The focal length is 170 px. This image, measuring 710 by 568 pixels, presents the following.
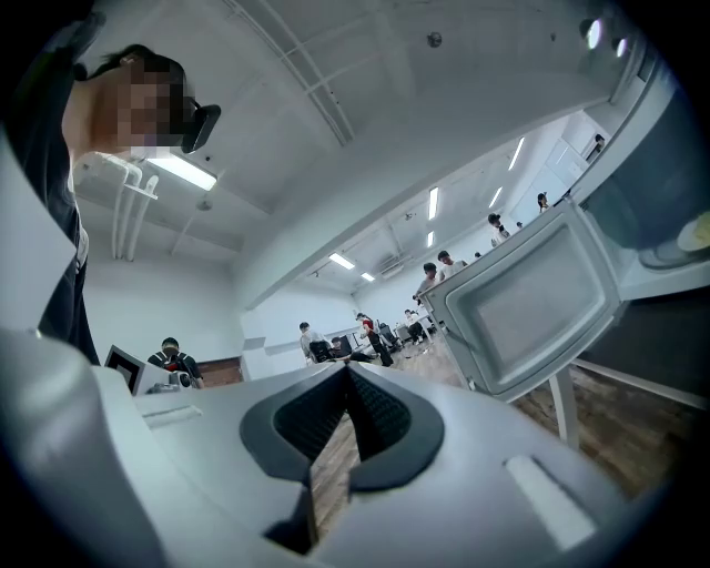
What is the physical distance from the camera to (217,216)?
2.060 meters

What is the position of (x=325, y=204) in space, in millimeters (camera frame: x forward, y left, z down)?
(2079, 326, -1002)

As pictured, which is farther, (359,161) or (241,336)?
(241,336)

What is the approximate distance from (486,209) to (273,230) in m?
6.172

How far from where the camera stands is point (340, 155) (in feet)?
6.809

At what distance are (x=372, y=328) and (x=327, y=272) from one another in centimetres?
193.2

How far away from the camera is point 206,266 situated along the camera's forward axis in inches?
93.32

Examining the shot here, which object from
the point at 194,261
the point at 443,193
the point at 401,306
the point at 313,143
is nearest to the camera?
the point at 313,143

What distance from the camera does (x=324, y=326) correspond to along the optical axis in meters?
4.169

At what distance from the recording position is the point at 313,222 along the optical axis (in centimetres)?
212.5

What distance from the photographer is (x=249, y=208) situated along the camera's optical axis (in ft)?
7.089

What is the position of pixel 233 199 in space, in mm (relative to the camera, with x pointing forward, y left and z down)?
(1906, 1611, -1130)

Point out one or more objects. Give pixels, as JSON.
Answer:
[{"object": "food", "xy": [693, 232]}, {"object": "open door", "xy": [531, 301]}]

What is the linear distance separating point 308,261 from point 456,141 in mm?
2437

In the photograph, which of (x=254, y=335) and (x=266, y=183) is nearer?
(x=266, y=183)

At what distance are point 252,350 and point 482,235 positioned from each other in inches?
259.01

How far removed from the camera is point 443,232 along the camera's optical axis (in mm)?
4795

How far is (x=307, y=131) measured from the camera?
67.62 inches
